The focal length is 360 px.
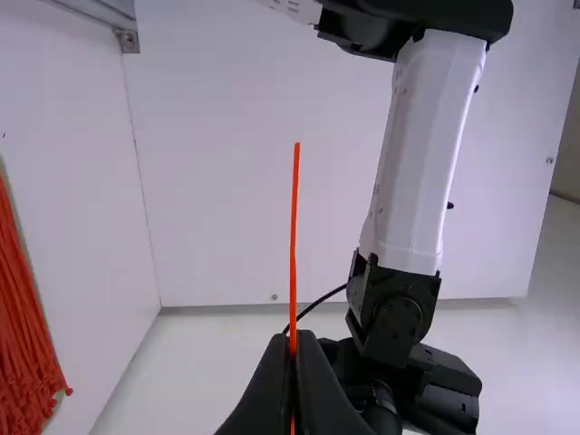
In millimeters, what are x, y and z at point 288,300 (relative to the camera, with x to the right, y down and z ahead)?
(-7, 208, 943)

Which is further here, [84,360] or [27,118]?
[84,360]

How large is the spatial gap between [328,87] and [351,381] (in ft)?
2.101

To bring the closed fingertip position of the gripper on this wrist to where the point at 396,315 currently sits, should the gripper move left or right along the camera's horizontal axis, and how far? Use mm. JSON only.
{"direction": "right", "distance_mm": 78}

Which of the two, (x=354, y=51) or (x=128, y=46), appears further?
(x=128, y=46)

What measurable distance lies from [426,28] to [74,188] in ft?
1.780

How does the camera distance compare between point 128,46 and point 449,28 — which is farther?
point 128,46

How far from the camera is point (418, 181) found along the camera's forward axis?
0.265 metres

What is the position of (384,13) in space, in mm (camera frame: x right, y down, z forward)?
(65, -145, 245)

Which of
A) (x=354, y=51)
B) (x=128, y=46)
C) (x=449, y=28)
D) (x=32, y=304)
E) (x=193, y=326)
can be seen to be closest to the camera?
(x=449, y=28)

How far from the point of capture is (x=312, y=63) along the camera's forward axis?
29.52 inches

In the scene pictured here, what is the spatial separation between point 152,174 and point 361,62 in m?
0.524

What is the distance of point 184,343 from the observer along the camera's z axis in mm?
836

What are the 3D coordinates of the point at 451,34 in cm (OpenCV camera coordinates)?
(11.2, -13.0, 24.5)

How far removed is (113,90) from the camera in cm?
69.0

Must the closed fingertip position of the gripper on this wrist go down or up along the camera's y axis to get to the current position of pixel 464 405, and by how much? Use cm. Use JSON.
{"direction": "down", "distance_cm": 11.8}

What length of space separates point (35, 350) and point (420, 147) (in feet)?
1.666

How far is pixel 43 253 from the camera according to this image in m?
0.483

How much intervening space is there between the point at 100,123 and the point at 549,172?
0.988 metres

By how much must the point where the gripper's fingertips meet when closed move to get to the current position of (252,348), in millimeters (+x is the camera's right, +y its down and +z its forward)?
(-91, 260, 730)

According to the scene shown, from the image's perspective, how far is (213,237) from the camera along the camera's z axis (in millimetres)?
874

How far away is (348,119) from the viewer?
0.790m

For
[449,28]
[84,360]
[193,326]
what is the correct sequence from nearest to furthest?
[449,28]
[84,360]
[193,326]

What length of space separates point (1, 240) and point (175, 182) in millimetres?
441

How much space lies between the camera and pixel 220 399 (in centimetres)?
69.2

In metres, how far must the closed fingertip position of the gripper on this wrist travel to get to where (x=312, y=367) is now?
0.024

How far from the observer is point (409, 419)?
0.947ft
